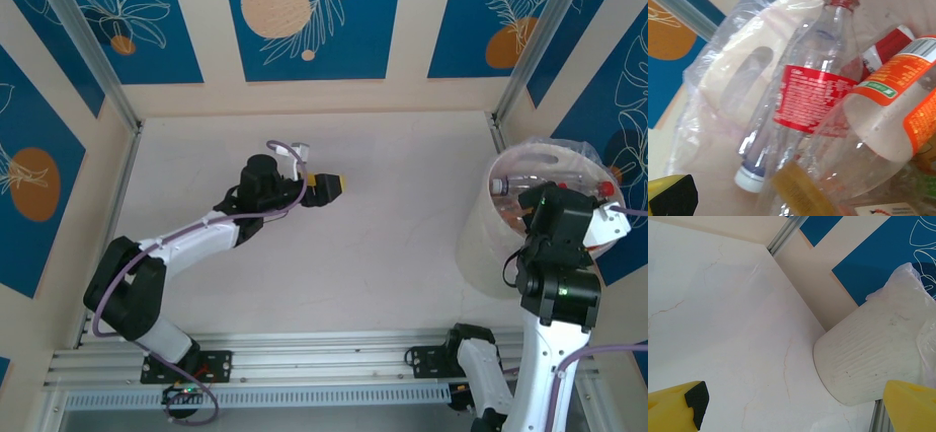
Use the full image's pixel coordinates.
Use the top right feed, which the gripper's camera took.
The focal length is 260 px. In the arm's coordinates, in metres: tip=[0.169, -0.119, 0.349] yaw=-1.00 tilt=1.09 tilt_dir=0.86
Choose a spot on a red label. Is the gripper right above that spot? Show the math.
Red label: pixel (814, 85)
Where the gripper would land: (869, 208)
Offset right in the picture ≈ -0.031 m
Offset up in the picture ≈ 0.084 m
Picture right, in the arm's axes = (cos(yaw), sin(yaw)) = (cos(-1.00), sin(-1.00)) = (0.540, -0.841)
Picture up, in the arm's axes = (-sin(yaw), cos(yaw)) = (0.841, 0.540)
Move = offset right × picture right + offset up × picture up = -0.031 × (0.540, -0.841) + 0.084 × (0.841, 0.540) = (0.054, 0.071) m
Target = tip + move = (0.169, -0.119) + (0.054, 0.071) = (0.223, -0.048) m
Length of the move = √(0.054² + 0.071²) = 0.089 m
Lined up (within 0.02 m)? 0.089 ≥ 0.02, so no
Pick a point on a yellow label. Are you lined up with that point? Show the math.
Yellow label: pixel (801, 196)
Where the gripper would land: (869, 208)
Offset right in the picture ≈ -0.041 m
Offset up in the picture ≈ 0.010 m
Picture right, in the arm's axes = (cos(yaw), sin(yaw)) = (cos(-1.00), sin(-1.00)) = (0.540, -0.841)
Picture up, in the arm's axes = (-sin(yaw), cos(yaw)) = (0.841, 0.540)
Move = offset right × picture right + offset up × picture up = -0.041 × (0.540, -0.841) + 0.010 × (0.841, 0.540) = (-0.014, 0.040) m
Target = tip + move = (0.169, -0.119) + (-0.014, 0.040) = (0.155, -0.079) m
Length of the move = √((-0.014)² + 0.040²) = 0.042 m
Lined up (within 0.02 m)? 0.042 ≥ 0.02, so no
